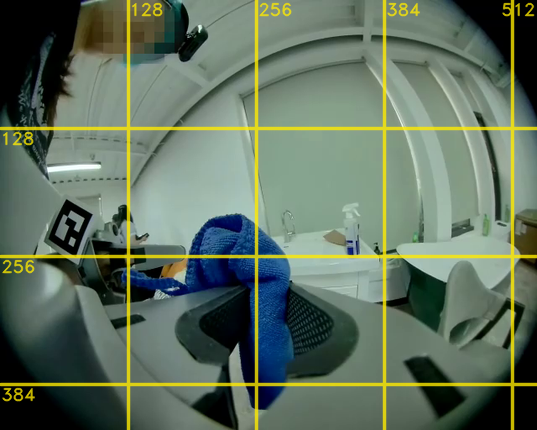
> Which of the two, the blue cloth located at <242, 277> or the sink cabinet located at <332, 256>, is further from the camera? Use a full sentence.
Of the blue cloth located at <242, 277> and the sink cabinet located at <332, 256>, the one farther from the camera is the sink cabinet.
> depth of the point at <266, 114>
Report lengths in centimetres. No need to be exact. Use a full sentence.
From the viewpoint of this photo, the point at <266, 114> is 113 cm away.
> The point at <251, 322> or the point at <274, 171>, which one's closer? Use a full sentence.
When the point at <274, 171> and the point at <251, 322> are compared by distance to the camera, the closer is the point at <251, 322>.
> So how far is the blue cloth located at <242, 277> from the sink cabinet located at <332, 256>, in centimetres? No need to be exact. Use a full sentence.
Measured point to point, the blue cloth located at <242, 277> and the sink cabinet located at <332, 256> are 59 cm apart.
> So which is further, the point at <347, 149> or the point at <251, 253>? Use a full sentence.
In terms of distance to the camera, between the point at <347, 149> and the point at <251, 253> the larger belongs to the point at <347, 149>.
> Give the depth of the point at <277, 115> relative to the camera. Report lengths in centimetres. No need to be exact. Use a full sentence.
The point at <277, 115> appears at a camera distance of 109 cm.
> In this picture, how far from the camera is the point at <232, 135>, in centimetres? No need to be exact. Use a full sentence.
From where the picture was taken, the point at <232, 135> is about 120 cm away.
